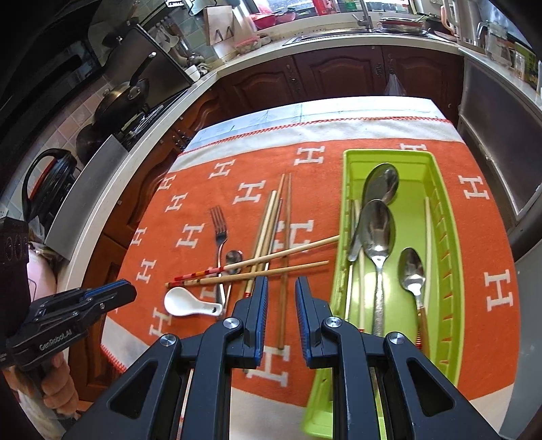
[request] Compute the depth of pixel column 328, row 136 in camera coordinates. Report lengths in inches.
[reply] Its depth is about 13.1 inches.
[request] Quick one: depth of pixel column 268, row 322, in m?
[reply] Roughly 0.208 metres from the viewpoint.
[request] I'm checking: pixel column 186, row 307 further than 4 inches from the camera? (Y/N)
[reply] Y
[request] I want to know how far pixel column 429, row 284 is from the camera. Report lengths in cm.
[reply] Close to 16.3 centimetres.
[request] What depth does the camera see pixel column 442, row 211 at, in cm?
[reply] Approximately 17.0 centimetres.
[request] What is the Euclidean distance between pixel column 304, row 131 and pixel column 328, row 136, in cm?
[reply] Somewhere around 5.2 centimetres.
